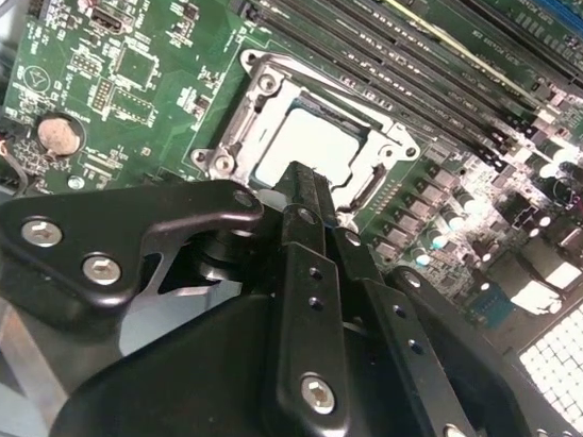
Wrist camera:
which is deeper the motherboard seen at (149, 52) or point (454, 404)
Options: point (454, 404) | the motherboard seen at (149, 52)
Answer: the motherboard seen at (149, 52)
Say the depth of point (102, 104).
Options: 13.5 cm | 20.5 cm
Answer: 20.5 cm
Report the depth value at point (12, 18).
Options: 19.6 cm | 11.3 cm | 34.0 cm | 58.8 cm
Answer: 19.6 cm
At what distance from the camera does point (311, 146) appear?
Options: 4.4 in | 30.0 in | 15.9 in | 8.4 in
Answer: 8.4 in
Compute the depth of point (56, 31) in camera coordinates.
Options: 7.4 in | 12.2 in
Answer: 7.4 in
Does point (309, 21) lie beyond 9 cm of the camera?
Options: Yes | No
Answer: Yes
